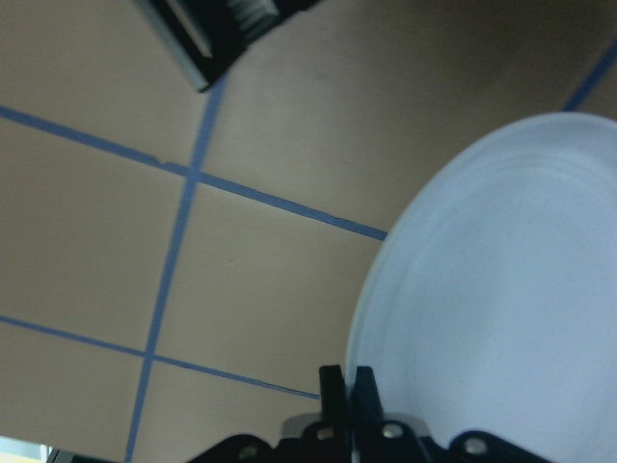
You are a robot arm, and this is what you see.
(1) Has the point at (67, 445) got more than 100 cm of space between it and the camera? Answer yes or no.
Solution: no
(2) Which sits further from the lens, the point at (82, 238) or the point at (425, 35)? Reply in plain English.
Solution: The point at (82, 238), I'd say.
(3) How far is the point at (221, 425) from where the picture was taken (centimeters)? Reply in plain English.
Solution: It's roughly 55.7 cm from the lens.
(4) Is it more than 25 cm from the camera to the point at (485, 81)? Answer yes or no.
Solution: yes
